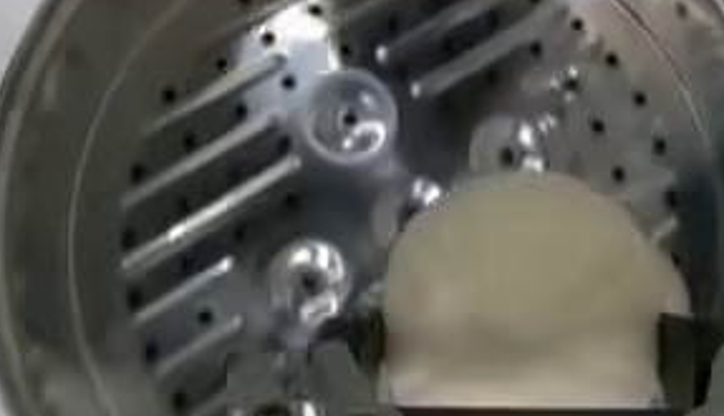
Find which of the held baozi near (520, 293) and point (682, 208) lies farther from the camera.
Point (682, 208)

